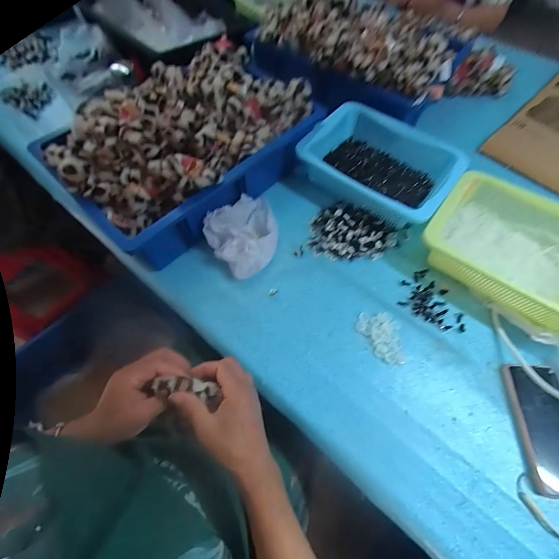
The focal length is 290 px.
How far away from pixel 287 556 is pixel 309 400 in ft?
0.604

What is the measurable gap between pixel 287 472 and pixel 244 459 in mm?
220

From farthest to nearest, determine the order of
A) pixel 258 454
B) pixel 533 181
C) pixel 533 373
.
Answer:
pixel 533 181 → pixel 533 373 → pixel 258 454

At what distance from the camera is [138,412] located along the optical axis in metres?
0.326

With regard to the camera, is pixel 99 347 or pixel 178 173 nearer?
pixel 178 173

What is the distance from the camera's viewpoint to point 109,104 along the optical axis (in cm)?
45.2

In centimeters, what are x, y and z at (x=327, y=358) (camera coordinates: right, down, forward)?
(7.5, 12.4, 45.3)

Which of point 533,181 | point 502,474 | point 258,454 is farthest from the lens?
point 533,181

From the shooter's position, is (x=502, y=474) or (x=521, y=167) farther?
(x=521, y=167)

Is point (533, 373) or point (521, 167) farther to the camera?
point (521, 167)

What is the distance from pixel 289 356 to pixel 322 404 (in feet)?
0.277

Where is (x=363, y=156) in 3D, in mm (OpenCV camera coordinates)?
(186, -270, 633)

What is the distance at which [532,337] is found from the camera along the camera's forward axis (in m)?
0.445

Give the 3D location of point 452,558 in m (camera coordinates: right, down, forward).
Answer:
(0.211, 0.340, 0.351)

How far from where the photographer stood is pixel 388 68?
1.940 ft

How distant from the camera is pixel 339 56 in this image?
61.5 cm

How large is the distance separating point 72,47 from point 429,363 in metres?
0.991

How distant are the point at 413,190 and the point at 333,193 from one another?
173 mm

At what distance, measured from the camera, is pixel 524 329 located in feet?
1.497

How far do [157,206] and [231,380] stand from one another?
1.045 feet

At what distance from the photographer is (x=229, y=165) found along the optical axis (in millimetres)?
497

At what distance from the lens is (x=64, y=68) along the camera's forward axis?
667mm

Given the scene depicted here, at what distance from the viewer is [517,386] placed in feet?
1.412
